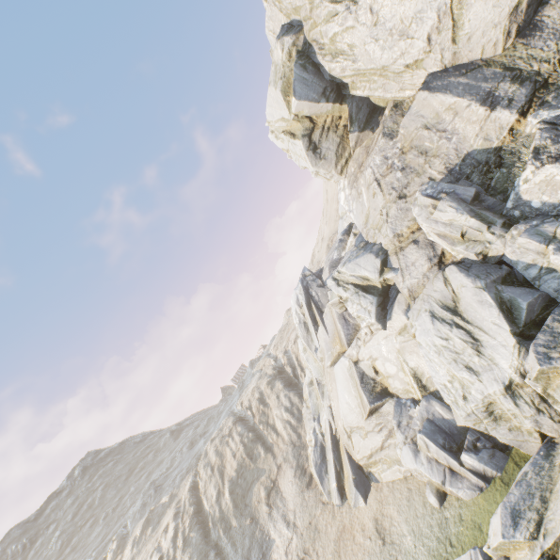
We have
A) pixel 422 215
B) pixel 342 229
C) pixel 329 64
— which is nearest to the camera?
pixel 422 215

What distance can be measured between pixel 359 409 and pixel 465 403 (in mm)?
8586

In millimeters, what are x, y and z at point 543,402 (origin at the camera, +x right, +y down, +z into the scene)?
(8002, 3714, 9004)

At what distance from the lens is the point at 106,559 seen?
1715 inches

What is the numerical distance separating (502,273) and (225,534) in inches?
1157

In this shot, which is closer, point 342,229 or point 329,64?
point 329,64

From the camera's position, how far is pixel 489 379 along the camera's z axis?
1002 cm

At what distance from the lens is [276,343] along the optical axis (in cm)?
5078

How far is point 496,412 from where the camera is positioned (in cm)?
1020

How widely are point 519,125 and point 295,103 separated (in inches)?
489

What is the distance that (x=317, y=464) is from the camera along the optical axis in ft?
72.1

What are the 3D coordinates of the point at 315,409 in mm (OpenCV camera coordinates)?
(3016, 10845, 25060)

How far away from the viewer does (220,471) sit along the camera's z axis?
33.7m

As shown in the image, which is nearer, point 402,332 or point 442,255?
point 442,255

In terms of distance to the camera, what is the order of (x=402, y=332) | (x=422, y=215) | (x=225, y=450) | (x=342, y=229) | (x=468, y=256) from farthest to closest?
1. (x=225, y=450)
2. (x=342, y=229)
3. (x=402, y=332)
4. (x=422, y=215)
5. (x=468, y=256)

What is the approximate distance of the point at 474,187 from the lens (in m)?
12.4

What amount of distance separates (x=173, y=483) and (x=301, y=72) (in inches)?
2152

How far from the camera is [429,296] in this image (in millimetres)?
13947

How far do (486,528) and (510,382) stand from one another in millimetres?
5183

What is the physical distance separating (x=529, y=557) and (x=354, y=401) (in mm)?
11139

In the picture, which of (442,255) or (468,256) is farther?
(442,255)

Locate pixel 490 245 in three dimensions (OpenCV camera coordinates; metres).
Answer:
(8.02, -1.32, 11.32)

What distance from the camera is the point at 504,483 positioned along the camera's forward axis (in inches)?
406
